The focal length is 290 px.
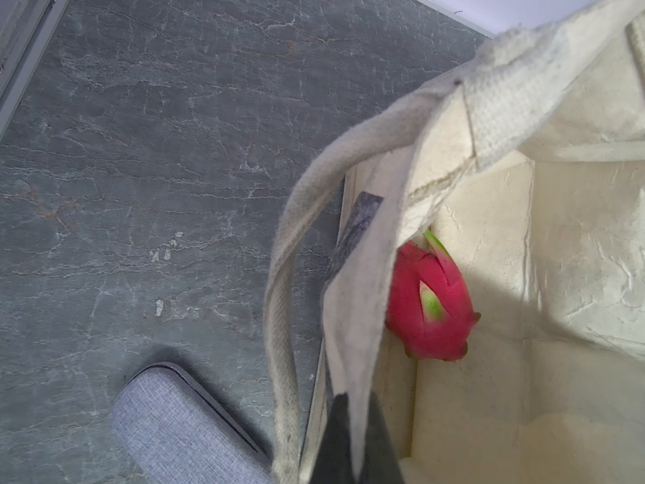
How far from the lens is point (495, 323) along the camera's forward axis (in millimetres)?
317

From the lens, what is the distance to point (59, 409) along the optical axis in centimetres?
26.7

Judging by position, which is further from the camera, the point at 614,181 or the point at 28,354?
the point at 28,354

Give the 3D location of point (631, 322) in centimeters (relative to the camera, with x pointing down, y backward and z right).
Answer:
(6.3, -21.7, 25.5)

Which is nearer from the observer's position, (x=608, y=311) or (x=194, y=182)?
(x=608, y=311)

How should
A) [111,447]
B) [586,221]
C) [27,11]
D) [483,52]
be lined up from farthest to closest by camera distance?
[27,11]
[111,447]
[586,221]
[483,52]

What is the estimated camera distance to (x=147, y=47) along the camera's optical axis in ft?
1.118

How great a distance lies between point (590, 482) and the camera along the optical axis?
0.201 m

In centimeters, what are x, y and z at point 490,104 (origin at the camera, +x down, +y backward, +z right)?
(-3.3, -7.2, 4.3)

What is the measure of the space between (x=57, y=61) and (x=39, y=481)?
357 millimetres

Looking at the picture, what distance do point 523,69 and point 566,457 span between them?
292 millimetres

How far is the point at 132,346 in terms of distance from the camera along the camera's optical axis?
28.5 cm

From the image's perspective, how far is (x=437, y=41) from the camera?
43.0cm

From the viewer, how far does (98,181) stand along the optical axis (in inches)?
12.06

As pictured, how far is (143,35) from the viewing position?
1.123ft

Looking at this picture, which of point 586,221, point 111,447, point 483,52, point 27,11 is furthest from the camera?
point 27,11

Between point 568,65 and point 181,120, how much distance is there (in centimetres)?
34.6

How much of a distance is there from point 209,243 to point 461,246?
0.929ft

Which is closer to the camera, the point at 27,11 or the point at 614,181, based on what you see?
the point at 614,181

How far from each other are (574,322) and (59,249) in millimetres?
483

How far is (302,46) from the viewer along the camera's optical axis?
0.380 m

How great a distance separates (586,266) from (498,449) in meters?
0.177

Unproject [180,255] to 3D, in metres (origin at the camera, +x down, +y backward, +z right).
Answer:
(0.013, -0.307, -0.139)
